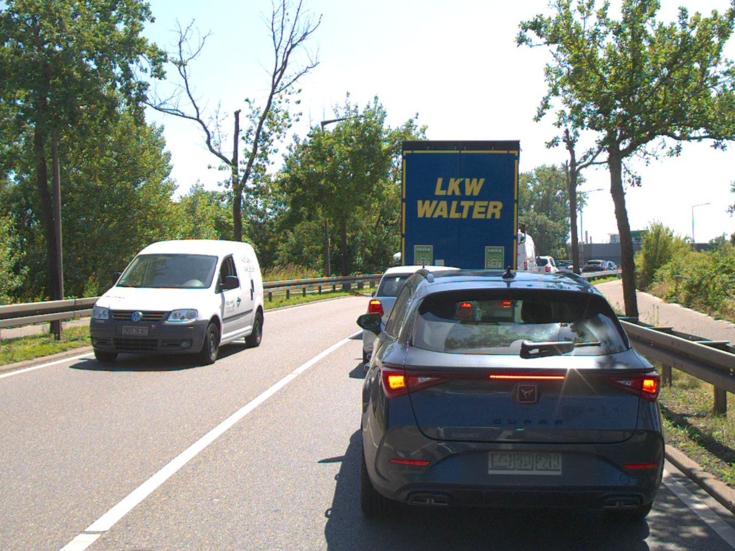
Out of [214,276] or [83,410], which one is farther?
[214,276]

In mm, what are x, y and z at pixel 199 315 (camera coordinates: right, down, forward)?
(-2501, 562, 13351)

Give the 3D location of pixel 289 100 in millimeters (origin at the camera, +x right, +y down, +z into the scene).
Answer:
(-2578, -5532, 29497)

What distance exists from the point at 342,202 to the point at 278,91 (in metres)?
11.2

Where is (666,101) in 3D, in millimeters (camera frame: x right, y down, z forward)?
(5096, -2824, 14975)

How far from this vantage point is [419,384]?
4.59m

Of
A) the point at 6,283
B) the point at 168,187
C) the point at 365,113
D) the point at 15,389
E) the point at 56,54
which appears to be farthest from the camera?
the point at 365,113

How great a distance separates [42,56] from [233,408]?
9.29 metres

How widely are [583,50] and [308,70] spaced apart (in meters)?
15.3

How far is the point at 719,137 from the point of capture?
14333 millimetres

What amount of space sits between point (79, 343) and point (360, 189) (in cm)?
2706

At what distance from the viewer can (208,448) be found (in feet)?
23.8

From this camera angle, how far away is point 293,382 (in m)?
11.3

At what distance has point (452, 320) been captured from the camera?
4837 mm

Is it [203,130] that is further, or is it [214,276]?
[203,130]

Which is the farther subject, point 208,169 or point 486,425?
point 208,169

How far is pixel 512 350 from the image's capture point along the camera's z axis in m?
4.58

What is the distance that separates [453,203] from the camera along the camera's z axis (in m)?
19.3

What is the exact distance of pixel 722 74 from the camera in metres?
16.9

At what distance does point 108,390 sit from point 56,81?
8960mm

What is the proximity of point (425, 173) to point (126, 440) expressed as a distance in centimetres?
1266

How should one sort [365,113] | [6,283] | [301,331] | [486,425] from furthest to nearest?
[365,113]
[6,283]
[301,331]
[486,425]

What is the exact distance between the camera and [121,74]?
18656mm
